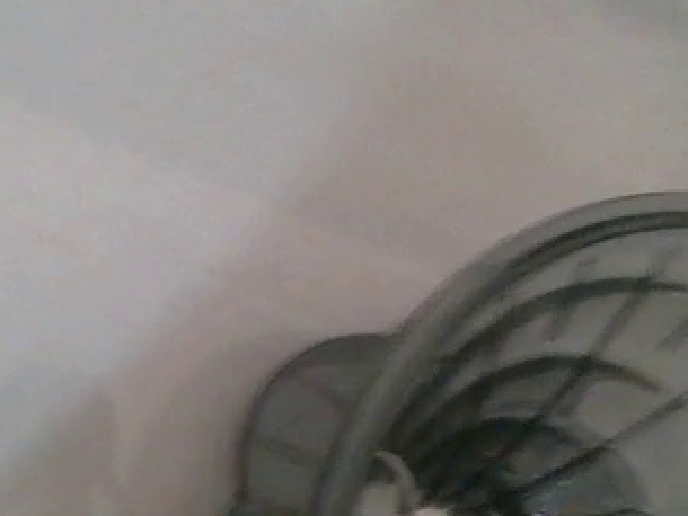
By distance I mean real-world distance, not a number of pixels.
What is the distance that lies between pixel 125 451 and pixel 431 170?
8.7cm

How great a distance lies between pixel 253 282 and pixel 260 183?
2.0 cm

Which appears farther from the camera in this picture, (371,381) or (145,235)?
(145,235)

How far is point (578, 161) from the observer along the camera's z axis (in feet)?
0.676

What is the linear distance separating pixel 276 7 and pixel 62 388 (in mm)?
89

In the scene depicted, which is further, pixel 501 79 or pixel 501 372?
pixel 501 79

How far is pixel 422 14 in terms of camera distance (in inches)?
7.84

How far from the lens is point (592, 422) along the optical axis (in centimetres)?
15.2

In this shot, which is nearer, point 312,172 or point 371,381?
point 371,381

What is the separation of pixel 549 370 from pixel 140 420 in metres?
0.075

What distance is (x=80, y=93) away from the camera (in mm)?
171

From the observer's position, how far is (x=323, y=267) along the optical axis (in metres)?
0.181

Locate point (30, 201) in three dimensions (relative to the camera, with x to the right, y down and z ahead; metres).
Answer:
(-0.059, -0.011, 0.164)

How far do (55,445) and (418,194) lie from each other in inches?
3.53

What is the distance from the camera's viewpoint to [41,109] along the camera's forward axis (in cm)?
16.7

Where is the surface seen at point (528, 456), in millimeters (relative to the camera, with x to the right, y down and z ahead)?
(34, 37, 163)

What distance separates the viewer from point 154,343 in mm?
167

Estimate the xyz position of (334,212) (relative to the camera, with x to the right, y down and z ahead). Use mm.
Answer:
(-2, -9, 184)

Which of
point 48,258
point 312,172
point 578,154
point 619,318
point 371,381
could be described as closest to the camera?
point 371,381

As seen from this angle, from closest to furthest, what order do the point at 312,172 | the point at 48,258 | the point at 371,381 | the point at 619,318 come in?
the point at 371,381 < the point at 619,318 < the point at 48,258 < the point at 312,172

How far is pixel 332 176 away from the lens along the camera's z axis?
18.5 centimetres

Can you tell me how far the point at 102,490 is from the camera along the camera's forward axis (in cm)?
15.8

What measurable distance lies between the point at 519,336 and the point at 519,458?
4.8 cm
